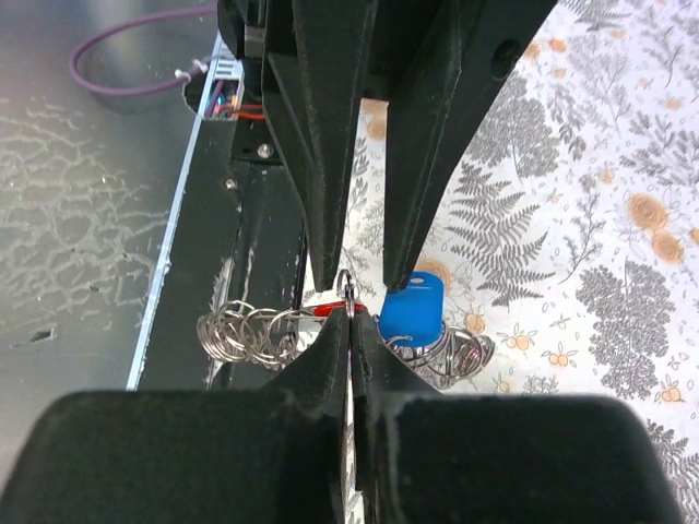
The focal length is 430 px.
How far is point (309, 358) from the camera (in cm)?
9.8
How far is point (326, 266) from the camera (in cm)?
13.6
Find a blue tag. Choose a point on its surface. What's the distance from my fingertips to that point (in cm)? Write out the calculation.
Where the fingertips would meet: at (351, 320), depth ~ 14.9 cm
Blue tag: at (411, 311), depth ~ 14.7 cm
Ahead = object depth - fingertip depth = 14.7 - 14.9 = -0.2 cm
Right of the fingertips ~ 2.0 cm
Down from the fingertips ~ -0.3 cm
Distance = sqrt(ahead**2 + right**2 + down**2) = sqrt((-0.2)**2 + 2.0**2 + (-0.3)**2) = 2.0 cm
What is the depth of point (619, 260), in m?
0.406
